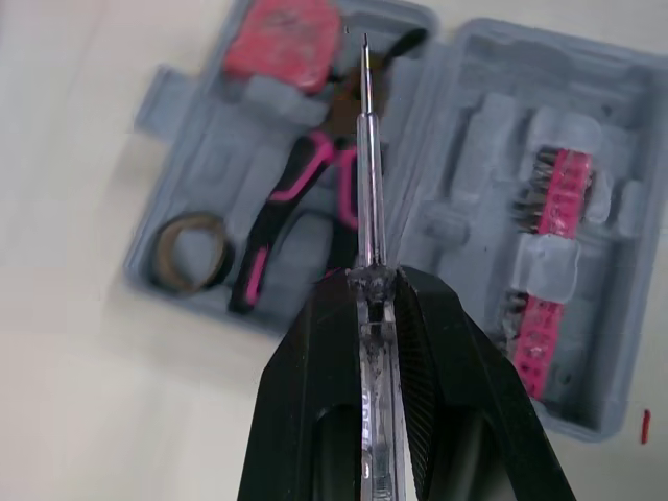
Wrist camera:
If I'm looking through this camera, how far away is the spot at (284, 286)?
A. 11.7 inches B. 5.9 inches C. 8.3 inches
C.
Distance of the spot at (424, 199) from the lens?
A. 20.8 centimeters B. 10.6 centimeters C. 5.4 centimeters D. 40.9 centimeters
A.
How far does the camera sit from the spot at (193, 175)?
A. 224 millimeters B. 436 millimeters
A.
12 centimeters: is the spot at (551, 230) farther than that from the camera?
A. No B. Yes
B.
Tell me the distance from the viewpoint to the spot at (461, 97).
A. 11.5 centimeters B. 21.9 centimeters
B.
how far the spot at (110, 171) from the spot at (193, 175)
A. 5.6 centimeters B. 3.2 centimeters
A.
